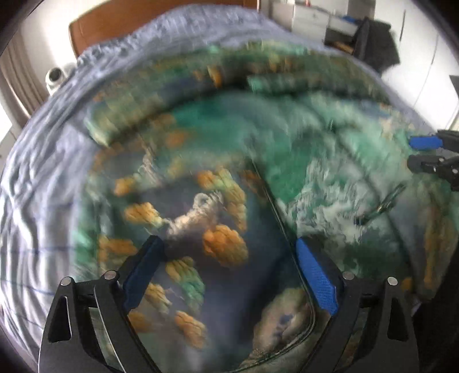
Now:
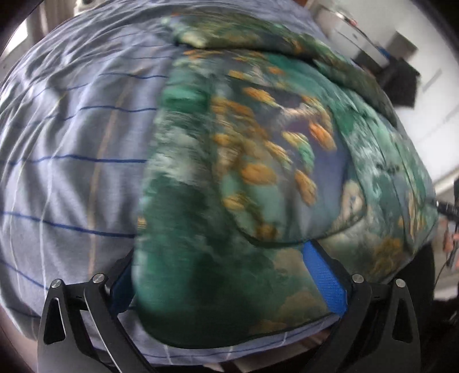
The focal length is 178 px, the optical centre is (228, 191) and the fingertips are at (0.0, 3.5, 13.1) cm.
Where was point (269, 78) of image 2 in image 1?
[159, 167]
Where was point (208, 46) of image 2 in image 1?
[112, 140]
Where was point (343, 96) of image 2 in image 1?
[294, 114]
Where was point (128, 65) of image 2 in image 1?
[62, 189]
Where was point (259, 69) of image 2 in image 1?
[152, 153]
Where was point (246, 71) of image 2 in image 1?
[136, 169]
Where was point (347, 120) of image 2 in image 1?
[294, 166]
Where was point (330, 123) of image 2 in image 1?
[244, 207]
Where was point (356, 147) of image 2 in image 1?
[308, 216]
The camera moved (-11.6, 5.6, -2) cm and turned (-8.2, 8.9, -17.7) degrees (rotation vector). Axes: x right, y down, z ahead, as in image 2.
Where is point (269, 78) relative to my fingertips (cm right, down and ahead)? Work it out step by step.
Match in image 1: (159, 167)
Lens distortion: too large to triangulate
Estimated depth ≈ 15.2 cm
Right of the camera ≈ 4.2 cm
Down from the camera ≈ -11.5 cm
Offset = (right, down, depth) - fingertips = (4.2, -11.5, 15.2) - (0.0, 3.5, 13.1) = (4.2, -15.0, 2.1) cm
If I closed now, would that point be between the fingertips? no
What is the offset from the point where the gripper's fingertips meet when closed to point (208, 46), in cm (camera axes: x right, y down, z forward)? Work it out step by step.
Match in image 1: (112, 140)
Lens distortion: too large to triangulate
Estimated depth ≈ 16.4 cm
Right of the camera ≈ -2.5 cm
Down from the camera ≈ -17.7 cm
Offset = (right, down, depth) - fingertips = (-2.5, -17.7, 16.4) - (0.0, 3.5, 13.1) = (-2.5, -21.2, 3.3) cm
If I closed now, would that point be between the fingertips? no
